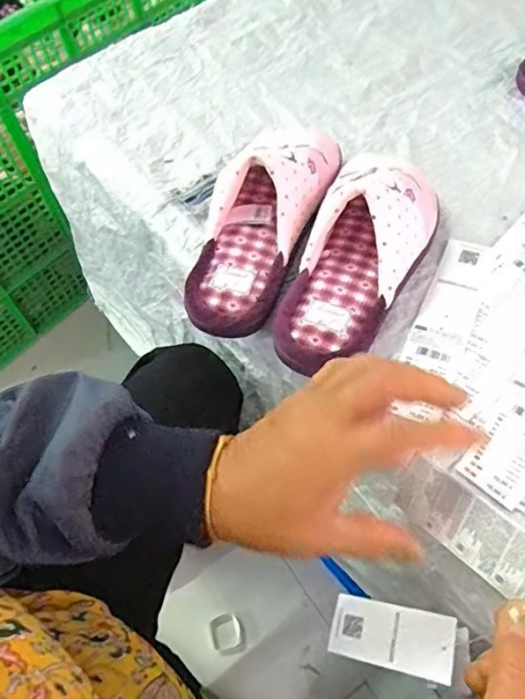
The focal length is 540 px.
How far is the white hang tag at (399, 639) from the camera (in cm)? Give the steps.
Edge pixels: (331, 625), (455, 654)
True span across the view ≈ 9.6 cm
Span in the image = √((455 − 331)² + (654 − 625)²) = 127 px
Depth = focal length × true span ÷ span in the image = 540 × 9.6 ÷ 127 = 40.8 cm
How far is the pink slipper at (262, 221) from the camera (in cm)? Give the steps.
Edge pixels: (304, 129), (206, 334)
True span across the view ≈ 19.7 cm
Span in the image = √((304 − 206)² + (334 − 129)²) = 227 px
Depth = focal length × true span ÷ span in the image = 540 × 19.7 ÷ 227 = 46.9 cm
